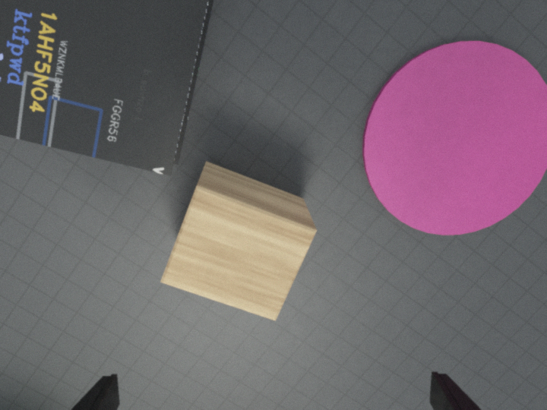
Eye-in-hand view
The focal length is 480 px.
> What's the camera's distance to the spot at (x=153, y=314), in centimeters? Number only.
25.0
> Can you tell how far the coaster at (x=457, y=137) is from the camera, in centimeters? Number only.
22.8
> Give me the range from the camera to the block at (x=240, y=242). Measure in centimeters. Number only.
19.0
> Could you check which is nearer to the camera, the spot at (x=204, y=211) or the spot at (x=140, y=321)?
spot at (x=204, y=211)
> Tell me the distance between the camera and the spot at (x=231, y=129). Measure in centimeters. Number only.
22.5
> Not the pixel distance, the real one: how far is the block at (x=240, y=242) from the coaster at (x=457, y=137), in centimeters? Number only.
11.8
> Determine whether the spot at (x=370, y=334) is located at a distance greater than 40 centimetres from the camera.
No
